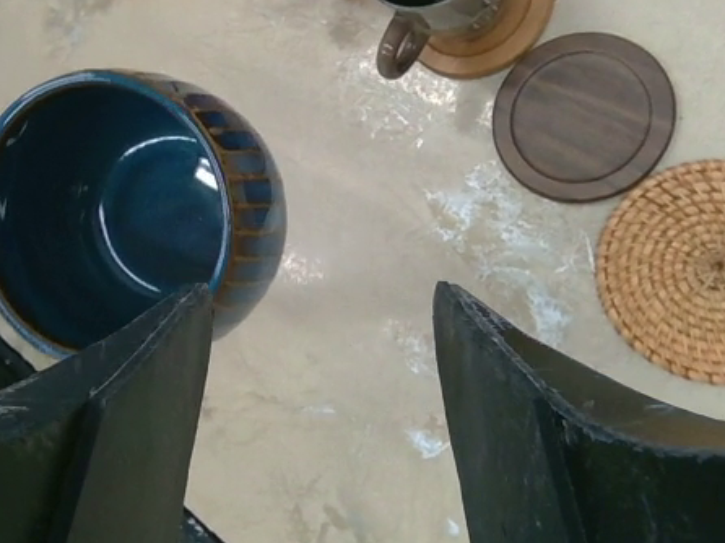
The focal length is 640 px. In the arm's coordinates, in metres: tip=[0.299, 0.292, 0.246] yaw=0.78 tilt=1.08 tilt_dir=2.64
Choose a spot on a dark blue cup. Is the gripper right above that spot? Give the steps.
Dark blue cup: at (125, 187)
Where the gripper would land: (515, 301)
Error right in the image ~ -0.076 m
Error up in the image ~ 0.034 m
Image right, in the arm's axes = (cos(yaw), sin(yaw)) = (cos(0.78), sin(0.78)) = (0.711, 0.703)
Image up, in the arm's axes = (-sin(yaw), cos(yaw)) = (-0.703, 0.711)
Move = error right * image right + error up * image up = -0.076 * (0.711, 0.703) + 0.034 * (-0.703, 0.711) = (-0.078, -0.029) m
Goal = tip + move = (0.299, 0.292) + (-0.078, -0.029) = (0.221, 0.263) m
Length of the move = sqrt((-0.078)**2 + (-0.029)**2) = 0.083 m
Lined up (within 0.02 m)? 0.083 >= 0.02, so no
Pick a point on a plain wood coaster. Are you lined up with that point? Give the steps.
Plain wood coaster: at (454, 57)
Where the gripper would land: (515, 301)
Error right in the image ~ -0.027 m
Error up in the image ~ 0.138 m
Image right, in the arm's axes = (cos(yaw), sin(yaw)) = (cos(0.78), sin(0.78)) = (0.711, 0.703)
Image up, in the arm's axes = (-sin(yaw), cos(yaw)) = (-0.703, 0.711)
Move = error right * image right + error up * image up = -0.027 * (0.711, 0.703) + 0.138 * (-0.703, 0.711) = (-0.116, 0.079) m
Goal = tip + move = (0.299, 0.292) + (-0.116, 0.079) = (0.183, 0.371) m
Length of the move = sqrt((-0.116)**2 + 0.079**2) = 0.140 m
Lined up (within 0.02 m)? 0.140 >= 0.02, so no
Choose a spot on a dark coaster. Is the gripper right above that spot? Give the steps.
Dark coaster: at (584, 112)
Where the gripper would land: (515, 301)
Error right in the image ~ 0.041 m
Error up in the image ~ 0.097 m
Image right, in the arm's axes = (cos(yaw), sin(yaw)) = (cos(0.78), sin(0.78)) = (0.711, 0.703)
Image up, in the arm's axes = (-sin(yaw), cos(yaw)) = (-0.703, 0.711)
Move = error right * image right + error up * image up = 0.041 * (0.711, 0.703) + 0.097 * (-0.703, 0.711) = (-0.039, 0.098) m
Goal = tip + move = (0.299, 0.292) + (-0.039, 0.098) = (0.260, 0.390) m
Length of the move = sqrt((-0.039)**2 + 0.098**2) = 0.105 m
Lined up (within 0.02 m)? 0.105 >= 0.02, so no
